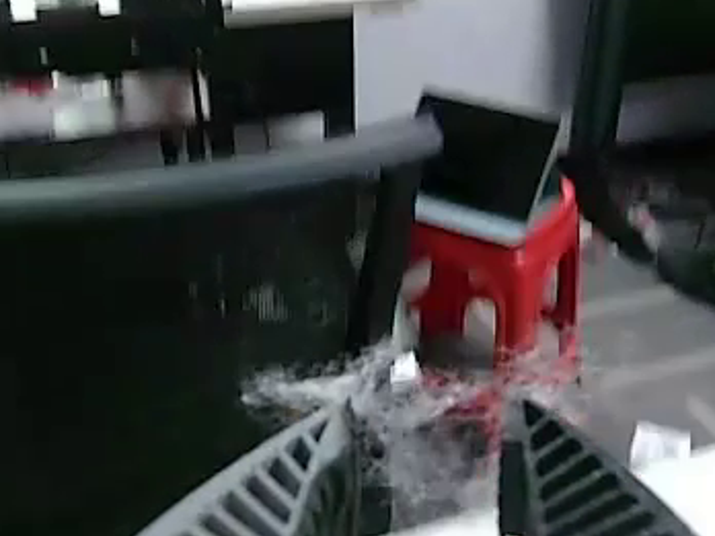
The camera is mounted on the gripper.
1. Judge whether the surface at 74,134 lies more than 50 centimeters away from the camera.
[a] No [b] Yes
b
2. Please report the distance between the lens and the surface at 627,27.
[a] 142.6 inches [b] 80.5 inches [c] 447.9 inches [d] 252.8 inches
b
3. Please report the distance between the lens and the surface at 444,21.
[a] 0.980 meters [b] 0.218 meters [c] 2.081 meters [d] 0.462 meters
c
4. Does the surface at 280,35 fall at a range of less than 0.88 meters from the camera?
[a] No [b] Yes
a
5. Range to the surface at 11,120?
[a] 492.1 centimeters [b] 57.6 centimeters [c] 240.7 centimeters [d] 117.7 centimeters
d
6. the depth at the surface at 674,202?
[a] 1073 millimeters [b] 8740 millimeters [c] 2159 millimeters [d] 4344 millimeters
c
